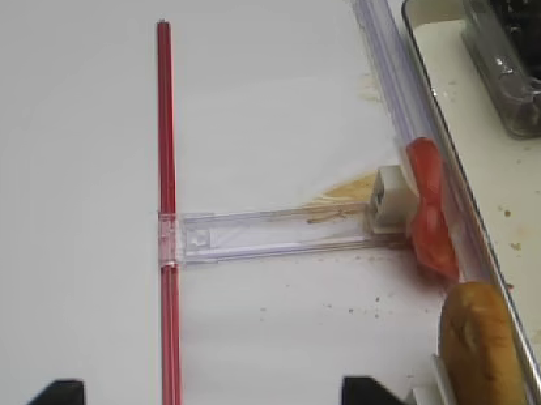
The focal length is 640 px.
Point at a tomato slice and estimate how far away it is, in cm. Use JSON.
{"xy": [430, 230], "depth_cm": 34.9}
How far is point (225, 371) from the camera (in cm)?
35.7
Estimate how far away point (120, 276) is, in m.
0.398
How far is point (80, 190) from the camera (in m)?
0.439
